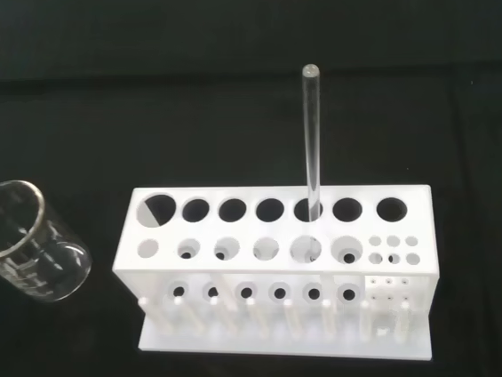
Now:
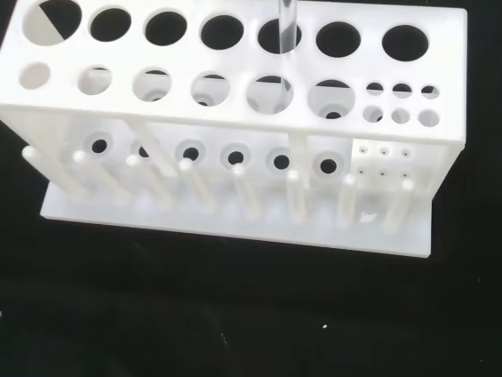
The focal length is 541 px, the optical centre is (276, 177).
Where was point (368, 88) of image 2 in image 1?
[370, 241]
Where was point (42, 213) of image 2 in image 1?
[139, 346]
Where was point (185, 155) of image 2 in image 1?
[242, 293]
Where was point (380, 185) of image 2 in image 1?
[388, 306]
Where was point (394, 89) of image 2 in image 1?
[388, 240]
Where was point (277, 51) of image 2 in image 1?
[307, 220]
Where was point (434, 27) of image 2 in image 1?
[409, 197]
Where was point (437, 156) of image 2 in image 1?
[425, 283]
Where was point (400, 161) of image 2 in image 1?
[401, 287]
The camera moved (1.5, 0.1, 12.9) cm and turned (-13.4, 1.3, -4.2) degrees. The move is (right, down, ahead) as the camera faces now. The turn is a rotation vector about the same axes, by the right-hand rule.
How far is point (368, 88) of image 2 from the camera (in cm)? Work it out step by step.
Same point in image 1: (370, 241)
Lens distortion: small
Corrected for the turn = (370, 241) rotated by (13.4, -1.3, 4.2) degrees = (357, 120)
Shift in y = 120 - 88 = 32 px
Pixels from centre = 120 - 177 = -57 px
Depth = (focal length * move down - pixels from centre * move ahead) / shift = (541 * 0.1 - (-57) * 12.9) / 32 = (54.1 - (-735.3)) / 32 = 789.4 / 32 = 24.7 cm
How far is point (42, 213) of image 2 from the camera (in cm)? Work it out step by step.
Same point in image 1: (139, 346)
Lens distortion: small
Corrected for the turn = (139, 346) rotated by (13.4, -1.3, 4.2) degrees = (125, 205)
Shift in x = 125 - 42 = 83 px
Pixels from centre = 125 - 276 = -151 px
Depth = (focal length * move right - pixels from centre * move ahead) / shift = (541 * 1.5 - (-151) * 12.9) / 83 = (811.5 - (-1947.9)) / 83 = 2759.4 / 83 = 33.2 cm
